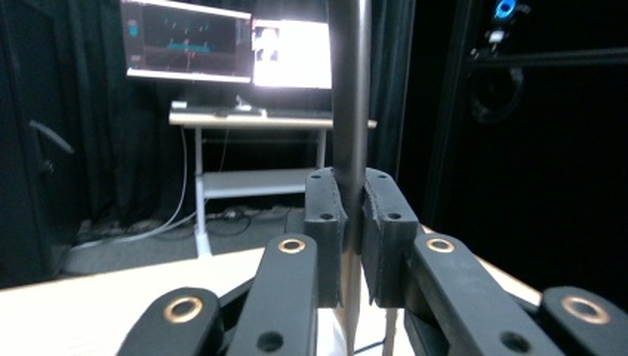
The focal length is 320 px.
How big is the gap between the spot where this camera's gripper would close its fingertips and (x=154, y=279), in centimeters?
44.2

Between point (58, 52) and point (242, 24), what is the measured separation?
889 mm

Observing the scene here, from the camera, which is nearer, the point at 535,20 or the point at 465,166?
the point at 535,20

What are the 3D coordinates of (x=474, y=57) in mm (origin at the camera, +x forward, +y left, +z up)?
(1364, -683, 519)

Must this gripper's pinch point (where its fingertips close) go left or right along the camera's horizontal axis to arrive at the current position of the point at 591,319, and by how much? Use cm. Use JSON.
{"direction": "right", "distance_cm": 3.7}

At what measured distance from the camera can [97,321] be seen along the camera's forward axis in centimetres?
37.5

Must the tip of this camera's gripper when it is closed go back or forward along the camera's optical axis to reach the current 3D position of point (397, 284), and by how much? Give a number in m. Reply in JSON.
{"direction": "back", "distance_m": 0.032}

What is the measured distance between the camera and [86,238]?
171.2 cm

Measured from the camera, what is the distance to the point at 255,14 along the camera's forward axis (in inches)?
73.02

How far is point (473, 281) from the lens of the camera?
2.38 inches

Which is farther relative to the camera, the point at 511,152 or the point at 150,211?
the point at 150,211

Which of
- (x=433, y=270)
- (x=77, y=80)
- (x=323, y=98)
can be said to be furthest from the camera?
(x=323, y=98)

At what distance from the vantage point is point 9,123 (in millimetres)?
1074

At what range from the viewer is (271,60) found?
69.53 inches

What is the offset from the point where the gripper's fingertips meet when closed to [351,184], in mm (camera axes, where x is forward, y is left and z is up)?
(-18, -1, 6)

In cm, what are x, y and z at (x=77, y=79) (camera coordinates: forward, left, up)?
(162.1, 120.4, 50.5)

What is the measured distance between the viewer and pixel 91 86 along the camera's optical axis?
1.66 m

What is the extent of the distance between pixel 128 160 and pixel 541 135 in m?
1.98

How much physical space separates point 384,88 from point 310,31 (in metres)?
0.79

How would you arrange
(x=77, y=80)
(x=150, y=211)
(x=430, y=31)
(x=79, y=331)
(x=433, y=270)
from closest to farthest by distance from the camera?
(x=433, y=270)
(x=79, y=331)
(x=430, y=31)
(x=77, y=80)
(x=150, y=211)

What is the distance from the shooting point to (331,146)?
2195mm

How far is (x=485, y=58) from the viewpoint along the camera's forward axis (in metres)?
1.31

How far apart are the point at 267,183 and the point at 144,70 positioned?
33.49 inches

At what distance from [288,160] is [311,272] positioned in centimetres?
205.4

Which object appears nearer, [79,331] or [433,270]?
[433,270]

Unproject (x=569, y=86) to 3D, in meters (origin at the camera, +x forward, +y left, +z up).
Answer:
(1.072, -0.856, 0.309)

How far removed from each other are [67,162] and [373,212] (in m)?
1.89
